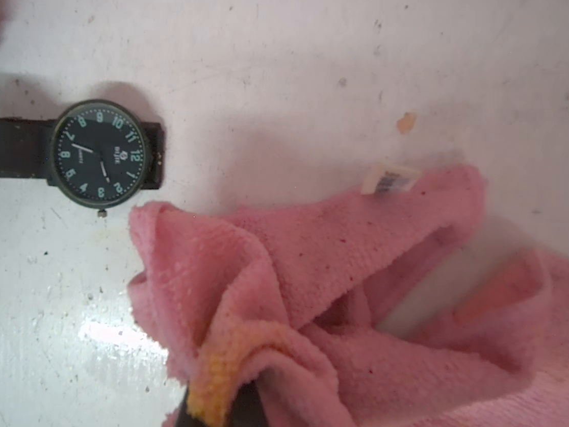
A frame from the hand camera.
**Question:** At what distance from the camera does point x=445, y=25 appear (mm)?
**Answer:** That's 127 mm.

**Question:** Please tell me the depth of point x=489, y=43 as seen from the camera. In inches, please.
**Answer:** 5.0 in.

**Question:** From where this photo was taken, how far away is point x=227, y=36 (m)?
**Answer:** Estimated at 0.126 m.

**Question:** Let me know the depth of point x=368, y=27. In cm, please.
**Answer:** 12.7 cm or so.

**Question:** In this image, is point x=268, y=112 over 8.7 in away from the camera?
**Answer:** Nope

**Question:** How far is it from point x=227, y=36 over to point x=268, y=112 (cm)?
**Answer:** approx 3.2 cm

